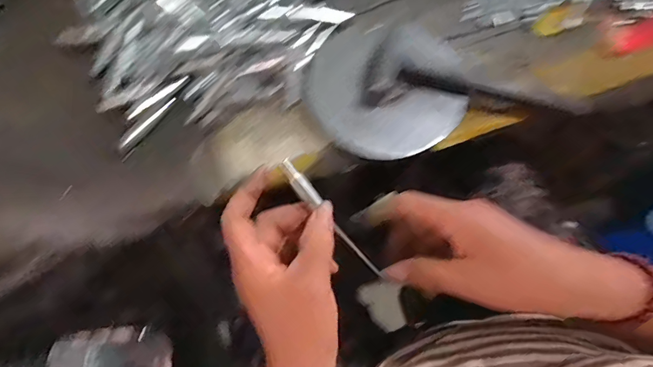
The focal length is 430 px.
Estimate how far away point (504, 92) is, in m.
0.344
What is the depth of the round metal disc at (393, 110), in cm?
35.7
